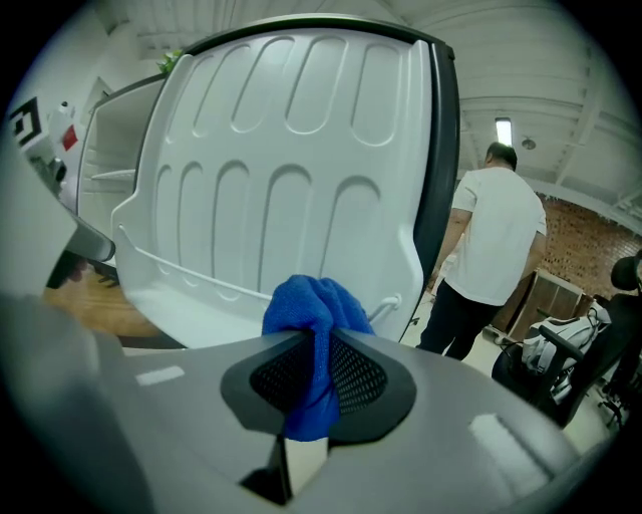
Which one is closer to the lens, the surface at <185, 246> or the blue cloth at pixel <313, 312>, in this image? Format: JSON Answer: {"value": "blue cloth at pixel <313, 312>"}
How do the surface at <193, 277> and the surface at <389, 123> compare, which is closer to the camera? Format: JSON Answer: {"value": "surface at <389, 123>"}
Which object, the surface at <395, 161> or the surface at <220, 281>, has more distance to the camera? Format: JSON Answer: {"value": "surface at <220, 281>"}
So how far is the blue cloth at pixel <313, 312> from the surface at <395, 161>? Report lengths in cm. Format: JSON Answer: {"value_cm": 13.6}
